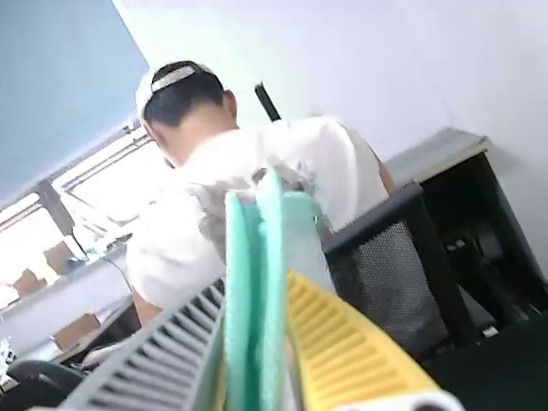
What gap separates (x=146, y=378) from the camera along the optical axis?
9.2 cm

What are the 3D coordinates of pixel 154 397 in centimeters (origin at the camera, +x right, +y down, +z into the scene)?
(-2.3, 3.6, 8.7)

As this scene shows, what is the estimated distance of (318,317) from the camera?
112 mm

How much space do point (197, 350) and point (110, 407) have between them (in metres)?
0.021

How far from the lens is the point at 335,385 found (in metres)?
0.093

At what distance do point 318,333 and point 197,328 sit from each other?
29mm

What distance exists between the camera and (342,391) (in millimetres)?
91

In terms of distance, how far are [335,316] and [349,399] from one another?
25mm

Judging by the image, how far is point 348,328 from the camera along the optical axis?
107 mm

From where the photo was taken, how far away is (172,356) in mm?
99

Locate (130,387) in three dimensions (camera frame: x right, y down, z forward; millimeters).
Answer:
(-28, 35, 89)

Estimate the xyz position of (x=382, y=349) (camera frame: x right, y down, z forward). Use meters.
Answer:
(0.024, 0.032, 0.099)

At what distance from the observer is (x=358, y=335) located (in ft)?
0.343

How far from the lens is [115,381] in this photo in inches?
3.57

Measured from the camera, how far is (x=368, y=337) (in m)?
0.103
